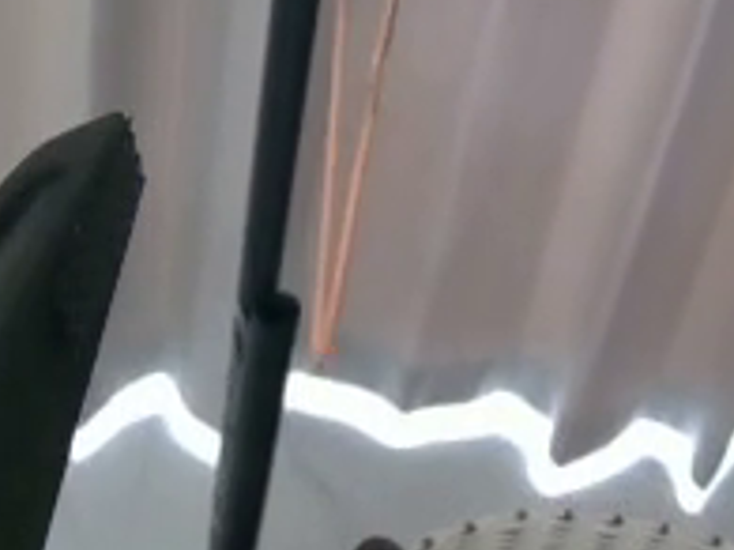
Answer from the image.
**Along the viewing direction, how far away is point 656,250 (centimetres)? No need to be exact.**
136

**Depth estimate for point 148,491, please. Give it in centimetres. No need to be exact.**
146

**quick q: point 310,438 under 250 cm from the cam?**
yes

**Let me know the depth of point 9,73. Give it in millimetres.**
1294

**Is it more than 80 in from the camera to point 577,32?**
no

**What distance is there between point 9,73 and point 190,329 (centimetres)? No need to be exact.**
37

